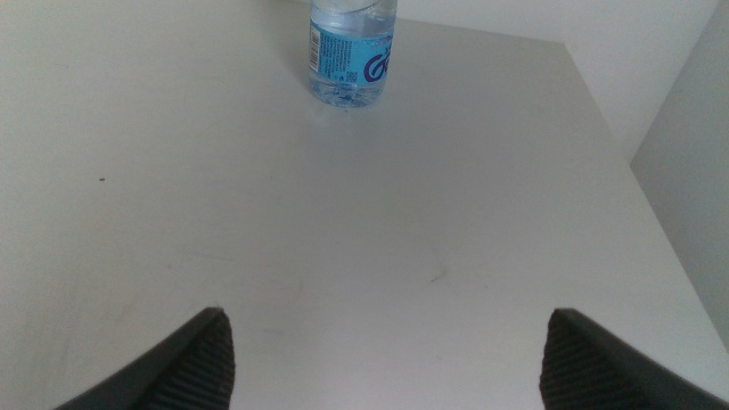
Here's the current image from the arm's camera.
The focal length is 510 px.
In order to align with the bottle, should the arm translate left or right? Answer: left
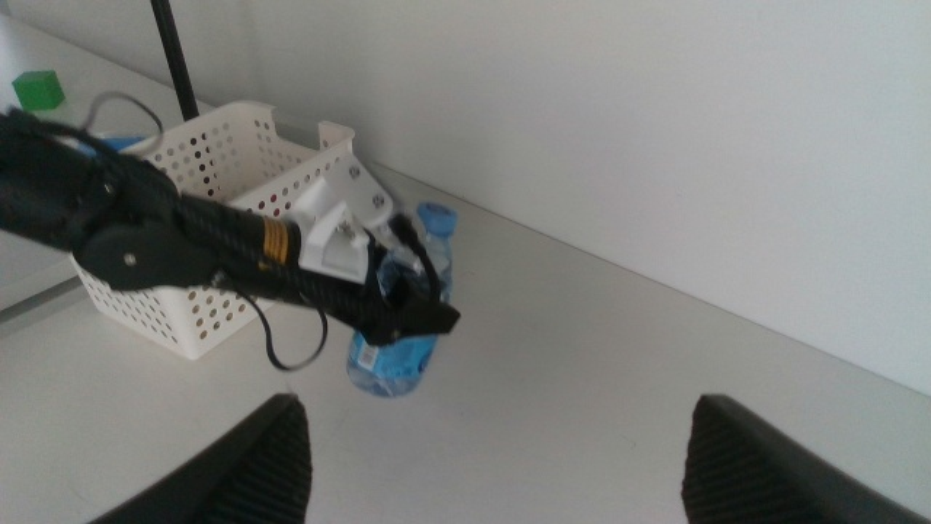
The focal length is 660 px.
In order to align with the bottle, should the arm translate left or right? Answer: left
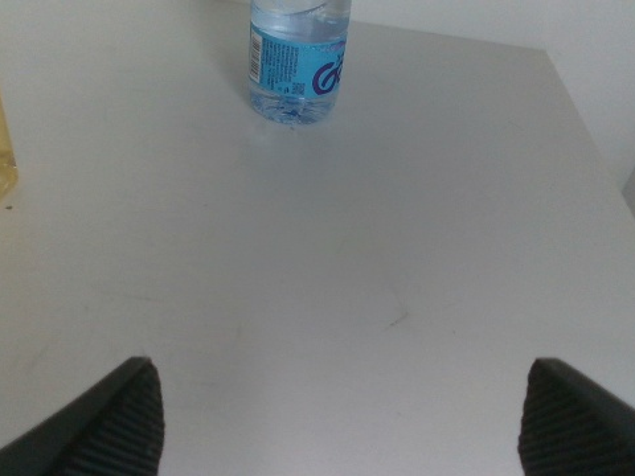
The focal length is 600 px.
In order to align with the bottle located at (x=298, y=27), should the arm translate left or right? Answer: left
